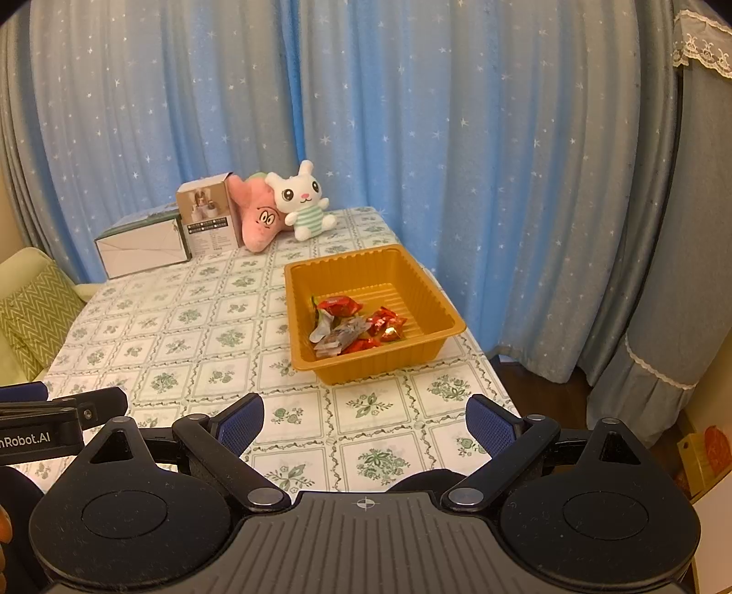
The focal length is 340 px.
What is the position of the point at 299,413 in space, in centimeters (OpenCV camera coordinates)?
(-8.1, 12.1, 41.0)

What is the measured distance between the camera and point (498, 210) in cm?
102.1

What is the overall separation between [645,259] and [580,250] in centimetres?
26.7

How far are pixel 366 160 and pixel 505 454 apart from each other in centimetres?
102.0

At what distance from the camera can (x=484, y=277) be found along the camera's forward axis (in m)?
1.176

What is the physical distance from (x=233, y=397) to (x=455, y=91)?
95.8 centimetres

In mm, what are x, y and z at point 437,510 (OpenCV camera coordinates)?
(13, 35, 53)

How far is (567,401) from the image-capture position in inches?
49.60

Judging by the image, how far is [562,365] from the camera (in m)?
1.268

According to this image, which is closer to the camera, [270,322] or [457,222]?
[270,322]

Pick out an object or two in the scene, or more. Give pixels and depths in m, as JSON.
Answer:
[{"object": "snacks", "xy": [355, 327], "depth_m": 0.477}, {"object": "orange tray", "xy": [439, 299], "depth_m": 0.471}]

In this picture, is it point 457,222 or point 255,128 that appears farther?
point 457,222

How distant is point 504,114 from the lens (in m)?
0.835

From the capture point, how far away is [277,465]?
0.351 meters

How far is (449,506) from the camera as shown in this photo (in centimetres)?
5.5

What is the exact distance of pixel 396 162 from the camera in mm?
981

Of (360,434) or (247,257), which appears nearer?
(360,434)

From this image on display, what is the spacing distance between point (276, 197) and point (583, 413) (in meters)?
1.402
